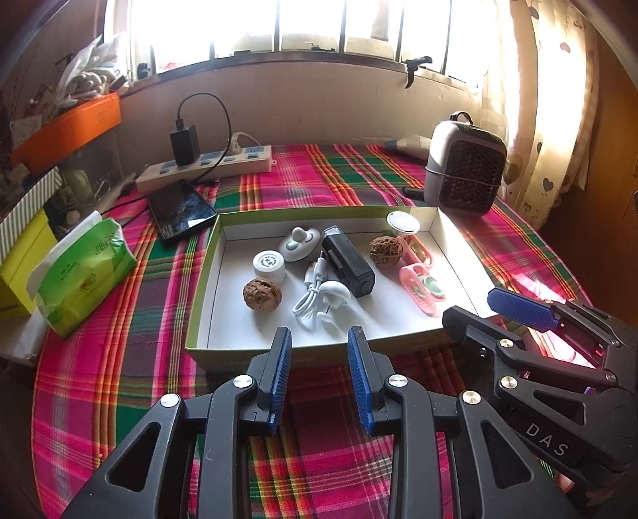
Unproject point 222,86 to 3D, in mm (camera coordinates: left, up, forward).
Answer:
(202, 389, 378)

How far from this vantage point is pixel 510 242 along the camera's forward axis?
285mm

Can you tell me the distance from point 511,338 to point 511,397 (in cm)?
4.1

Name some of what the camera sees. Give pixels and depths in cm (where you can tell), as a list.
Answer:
- walnut [262,293]: 17.5 cm
- white cable [315,298]
- shallow box [207,279]: 18.4 cm

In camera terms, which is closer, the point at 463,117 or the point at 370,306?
the point at 370,306

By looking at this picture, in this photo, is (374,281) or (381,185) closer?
(374,281)

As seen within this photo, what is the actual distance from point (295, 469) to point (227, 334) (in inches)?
4.34

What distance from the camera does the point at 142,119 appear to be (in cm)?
36.0

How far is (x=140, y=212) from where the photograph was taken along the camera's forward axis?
0.979 ft

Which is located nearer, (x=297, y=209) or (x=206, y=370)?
(x=206, y=370)

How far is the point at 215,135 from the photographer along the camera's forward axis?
45.0 cm

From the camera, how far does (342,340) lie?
179 mm

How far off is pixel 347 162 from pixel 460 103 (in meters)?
0.421

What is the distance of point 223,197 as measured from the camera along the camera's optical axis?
31.6cm

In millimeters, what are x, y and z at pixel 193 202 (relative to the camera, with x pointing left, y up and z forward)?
(169, 93, 292)

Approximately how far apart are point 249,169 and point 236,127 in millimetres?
184

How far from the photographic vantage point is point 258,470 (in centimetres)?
11.1

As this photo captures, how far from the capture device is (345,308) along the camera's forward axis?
198 mm
